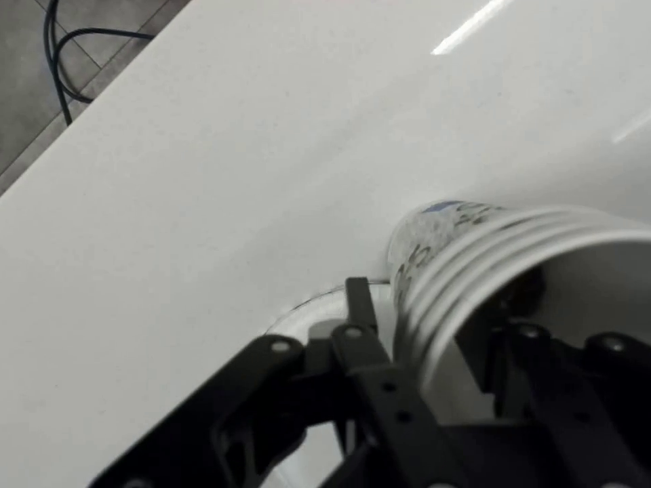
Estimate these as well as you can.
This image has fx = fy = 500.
depth of pixel (17, 109):
42.6 inches
distance from camera to pixel (325, 92):
9.0 inches
distance between pixel (307, 229) and pixel (405, 23):
4.2 inches
pixel (307, 229) distance from viewpoint:
10.0 inches
pixel (618, 151) z-depth:
9.4 inches
pixel (486, 76) / pixel (609, 106) distance:
2.4 inches
pixel (609, 106) observed depth:
9.1 inches
